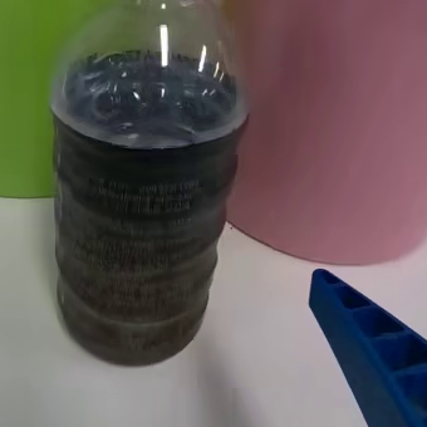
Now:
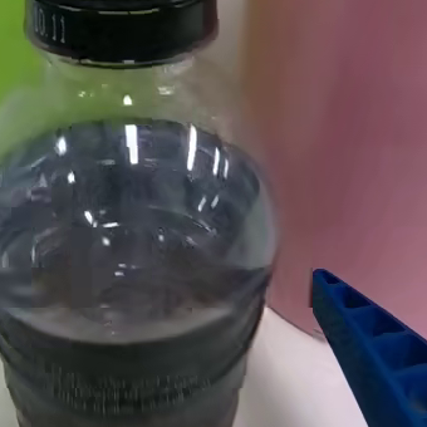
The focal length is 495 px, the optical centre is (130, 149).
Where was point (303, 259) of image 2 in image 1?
[260, 176]
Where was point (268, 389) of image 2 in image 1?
[234, 277]
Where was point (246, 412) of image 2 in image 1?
[218, 291]
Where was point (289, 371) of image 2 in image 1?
[250, 265]
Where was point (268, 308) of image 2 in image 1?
[233, 225]
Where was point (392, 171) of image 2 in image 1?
[321, 98]
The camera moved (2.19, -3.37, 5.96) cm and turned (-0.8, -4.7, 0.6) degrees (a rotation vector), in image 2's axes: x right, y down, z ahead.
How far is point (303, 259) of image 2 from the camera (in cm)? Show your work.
In image 1: (260, 176)
Lens distortion: small
With the camera's turn undone = (260, 176) rotated by (0.8, 4.7, -0.6) degrees = (305, 168)
Disparity in y = 168 − 259 = -91 px
Pixels from centre = 168 − 149 = 19 px
Depth = (focal length × move down − pixels from centre × move ahead) ÷ disparity = (495 × (-3.37) − 19 × 5.96) ÷ (-91) = (-1668.15 − 113.24) ÷ (-91) = -1781.39 ÷ (-91) = 19.6 cm
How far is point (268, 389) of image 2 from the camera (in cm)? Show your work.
In image 1: (234, 277)
Lens distortion: small
With the camera's turn undone = (234, 277) rotated by (0.8, 4.7, -0.6) degrees = (278, 271)
Disparity in y = 271 − 389 = -118 px
Pixels from centre = 271 − 149 = 122 px
Depth = (focal length × move down − pixels from centre × move ahead) ÷ disparity = (495 × (-3.37) − 122 × 5.96) ÷ (-118) = (-1668.15 − 727.12) ÷ (-118) = -2395.27 ÷ (-118) = 20.3 cm
